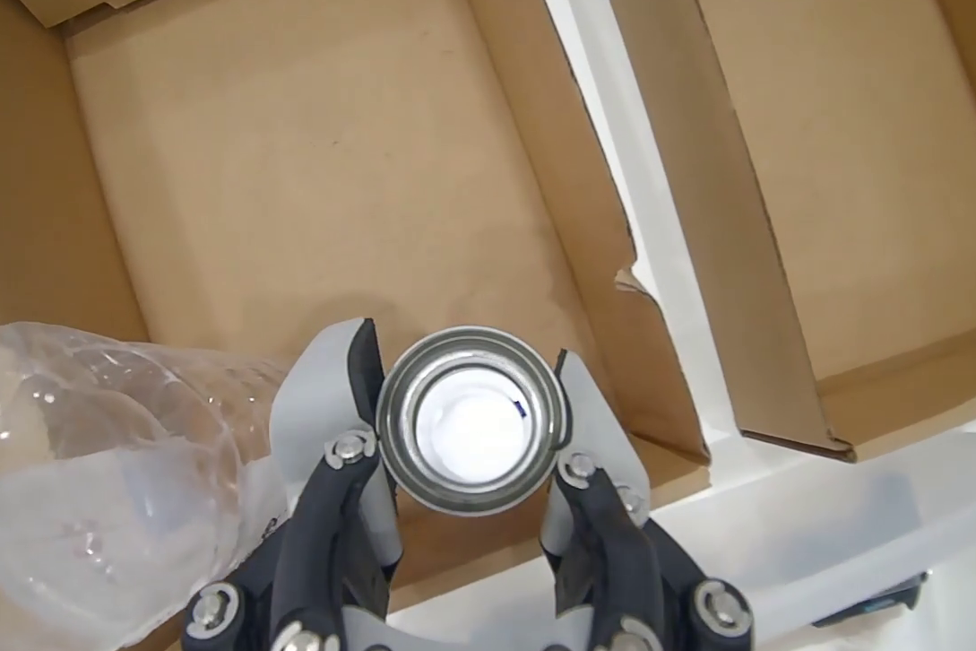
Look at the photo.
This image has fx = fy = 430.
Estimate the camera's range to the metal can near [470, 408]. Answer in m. 0.105 meters
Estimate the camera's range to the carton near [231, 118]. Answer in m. 0.200 meters
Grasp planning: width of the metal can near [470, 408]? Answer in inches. 1.8 inches
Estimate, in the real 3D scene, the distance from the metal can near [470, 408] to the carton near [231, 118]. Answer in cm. 19.9 centimeters
